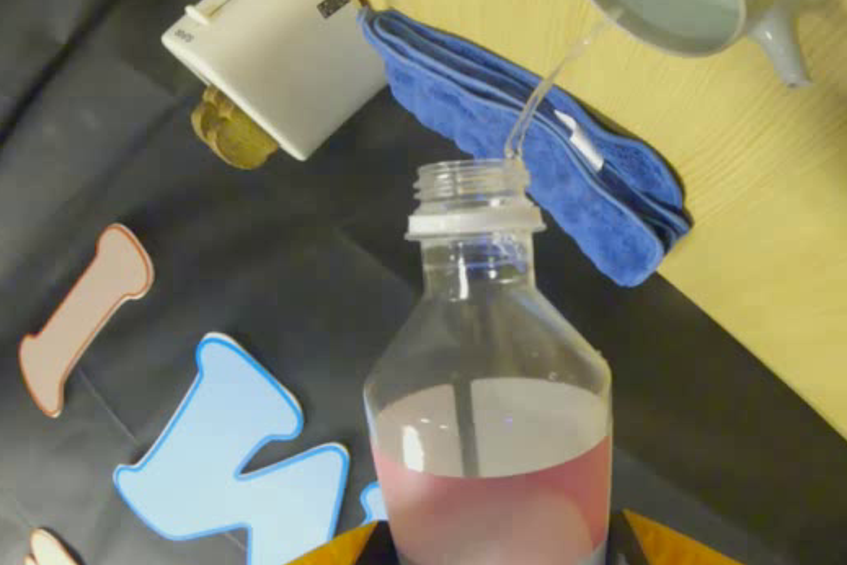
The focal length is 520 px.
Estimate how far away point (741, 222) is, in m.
0.358
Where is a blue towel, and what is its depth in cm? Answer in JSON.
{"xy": [606, 188], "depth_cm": 41.9}
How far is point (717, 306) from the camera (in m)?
0.473
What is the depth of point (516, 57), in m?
0.359
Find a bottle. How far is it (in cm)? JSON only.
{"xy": [490, 379], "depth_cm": 10.3}
